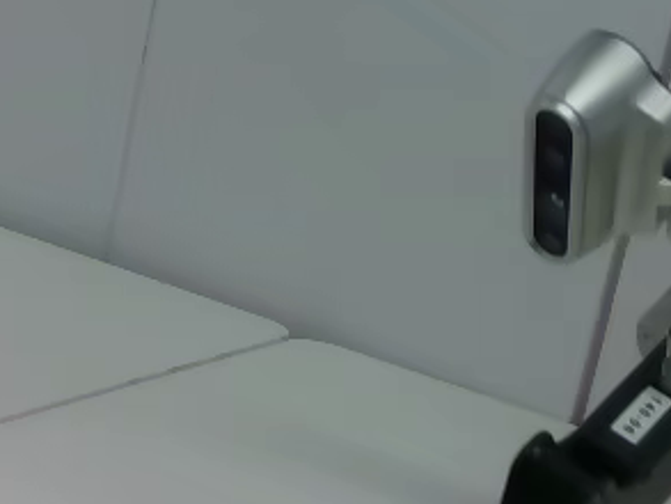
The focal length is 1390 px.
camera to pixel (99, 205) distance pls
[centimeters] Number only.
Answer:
105.2
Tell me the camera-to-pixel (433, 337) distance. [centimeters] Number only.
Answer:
95.2
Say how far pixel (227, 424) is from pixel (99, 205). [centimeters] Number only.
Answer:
34.4
